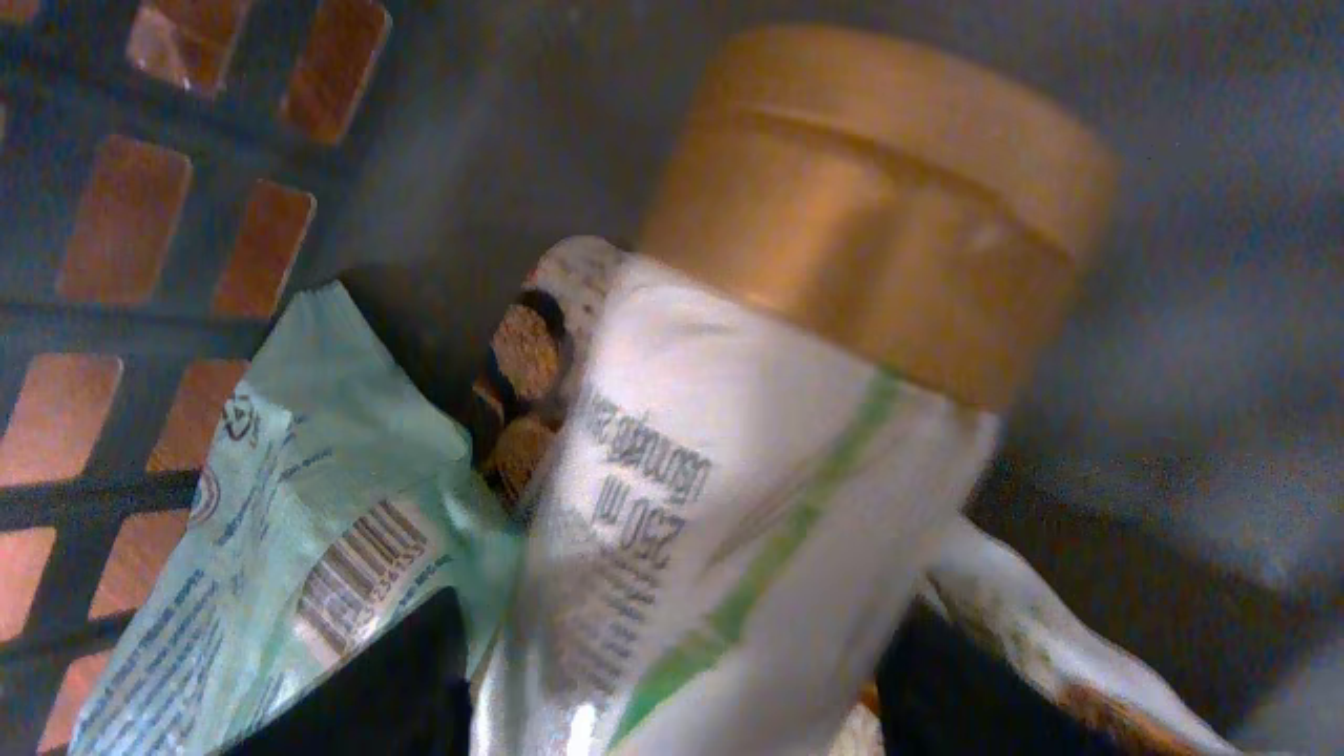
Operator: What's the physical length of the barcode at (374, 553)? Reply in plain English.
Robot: The physical length of the barcode at (374, 553) comes to roughly 2.3 centimetres.
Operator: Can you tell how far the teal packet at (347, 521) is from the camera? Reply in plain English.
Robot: The image puts the teal packet at (347, 521) at a depth of 10.8 centimetres.
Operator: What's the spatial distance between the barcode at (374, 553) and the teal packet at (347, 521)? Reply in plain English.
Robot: From the barcode at (374, 553) to the teal packet at (347, 521) it is 0.8 centimetres.
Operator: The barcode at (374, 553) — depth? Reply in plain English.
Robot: Along the camera's viewing axis, the barcode at (374, 553) is 10.5 centimetres out.
